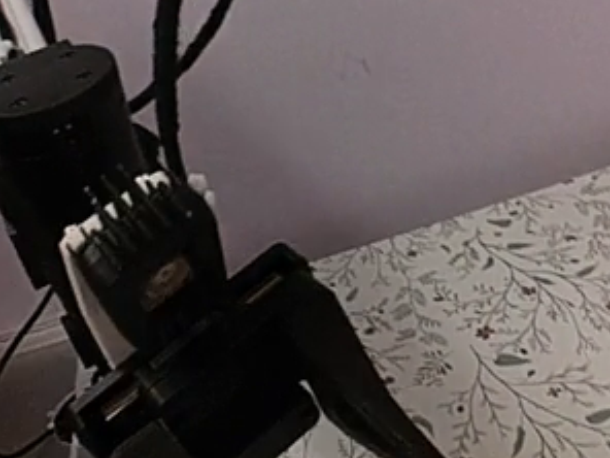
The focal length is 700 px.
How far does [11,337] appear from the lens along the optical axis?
85.2 cm

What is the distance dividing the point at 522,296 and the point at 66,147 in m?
0.546

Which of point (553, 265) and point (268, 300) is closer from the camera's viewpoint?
point (268, 300)

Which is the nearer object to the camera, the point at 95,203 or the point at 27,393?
the point at 95,203

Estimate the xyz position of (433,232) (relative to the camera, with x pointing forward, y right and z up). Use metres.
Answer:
(0.842, 0.156, -0.004)

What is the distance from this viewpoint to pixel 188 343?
234mm

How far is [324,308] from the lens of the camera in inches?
9.55

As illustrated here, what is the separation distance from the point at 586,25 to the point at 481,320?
0.455 m

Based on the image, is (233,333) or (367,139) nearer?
(233,333)

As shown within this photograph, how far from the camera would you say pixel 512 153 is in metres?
0.911

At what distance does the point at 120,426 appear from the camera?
22.8 cm

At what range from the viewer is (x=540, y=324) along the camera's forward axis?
0.634 m

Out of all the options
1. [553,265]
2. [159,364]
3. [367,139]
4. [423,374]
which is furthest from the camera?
[367,139]

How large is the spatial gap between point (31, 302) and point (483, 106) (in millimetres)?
635

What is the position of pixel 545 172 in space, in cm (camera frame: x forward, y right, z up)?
(93.5, 33.3, 7.7)

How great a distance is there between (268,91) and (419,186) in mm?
235

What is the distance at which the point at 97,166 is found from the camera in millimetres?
249

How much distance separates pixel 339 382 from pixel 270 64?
62.7 cm

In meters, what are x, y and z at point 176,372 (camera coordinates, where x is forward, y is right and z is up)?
(0.229, -0.043, -0.047)

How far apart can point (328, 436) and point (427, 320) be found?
0.557 feet

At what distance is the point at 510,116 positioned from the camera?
888 millimetres

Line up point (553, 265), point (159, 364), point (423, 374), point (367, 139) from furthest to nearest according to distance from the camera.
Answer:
1. point (367, 139)
2. point (553, 265)
3. point (423, 374)
4. point (159, 364)

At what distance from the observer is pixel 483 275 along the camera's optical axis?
73.4 centimetres
